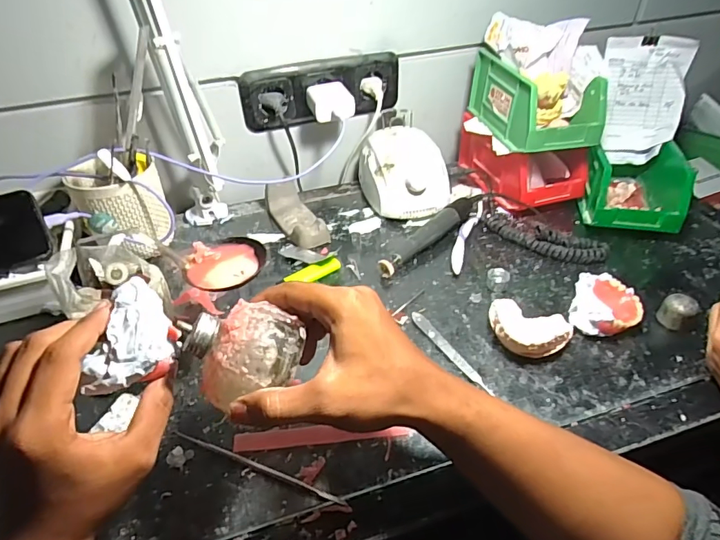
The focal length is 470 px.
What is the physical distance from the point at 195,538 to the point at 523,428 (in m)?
0.245

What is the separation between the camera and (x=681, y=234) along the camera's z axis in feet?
1.907

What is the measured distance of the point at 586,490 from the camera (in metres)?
0.294

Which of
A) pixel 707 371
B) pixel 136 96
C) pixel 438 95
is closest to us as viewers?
pixel 707 371

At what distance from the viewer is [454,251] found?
56.5 centimetres

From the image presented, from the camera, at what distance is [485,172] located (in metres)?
0.670

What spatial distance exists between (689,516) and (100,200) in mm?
585

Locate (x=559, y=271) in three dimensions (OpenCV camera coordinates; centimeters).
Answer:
(23.2, 0.2, 54.5)

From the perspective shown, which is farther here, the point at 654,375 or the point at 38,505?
the point at 654,375

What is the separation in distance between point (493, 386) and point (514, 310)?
0.286 feet

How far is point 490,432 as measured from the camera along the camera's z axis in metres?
0.301

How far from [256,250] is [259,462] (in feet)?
0.586

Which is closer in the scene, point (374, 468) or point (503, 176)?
point (374, 468)

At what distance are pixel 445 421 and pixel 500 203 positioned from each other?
16.48 inches

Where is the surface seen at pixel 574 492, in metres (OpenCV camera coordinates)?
(0.134, 0.139, 0.294)

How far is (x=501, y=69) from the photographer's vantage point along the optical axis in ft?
1.929

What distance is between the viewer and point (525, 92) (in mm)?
540

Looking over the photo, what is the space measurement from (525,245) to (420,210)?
13.9 centimetres

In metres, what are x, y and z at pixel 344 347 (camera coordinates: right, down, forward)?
(-0.010, 0.050, 0.302)

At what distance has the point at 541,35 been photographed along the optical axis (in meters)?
0.613

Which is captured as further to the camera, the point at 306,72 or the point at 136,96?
the point at 306,72

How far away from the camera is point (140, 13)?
47.9cm

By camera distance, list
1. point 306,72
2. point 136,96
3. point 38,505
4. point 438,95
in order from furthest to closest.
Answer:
point 438,95 → point 306,72 → point 136,96 → point 38,505
